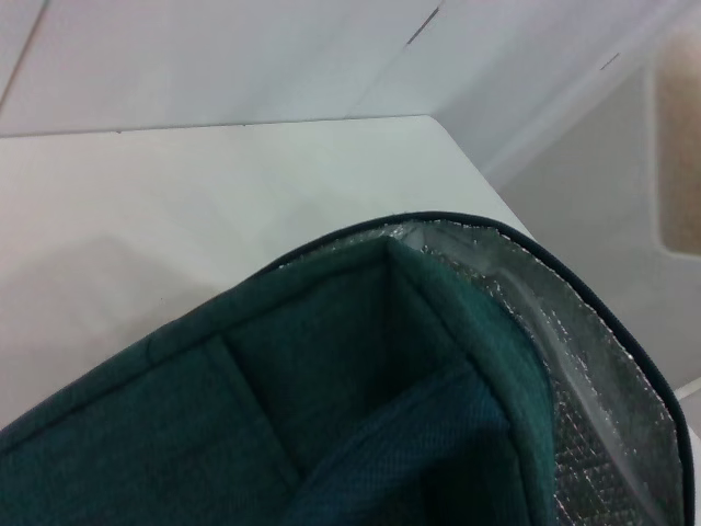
If I'm looking through this camera, how far away is the spot at (309, 128)?
Answer:
662mm.
The spot at (578, 217) vs the spot at (275, 113): how much deeper into the scene is the first?
Answer:
953mm.
If I drew a straight line from the spot at (203, 288) to the spot at (578, 217), how long would it be?
Answer:
1293mm.
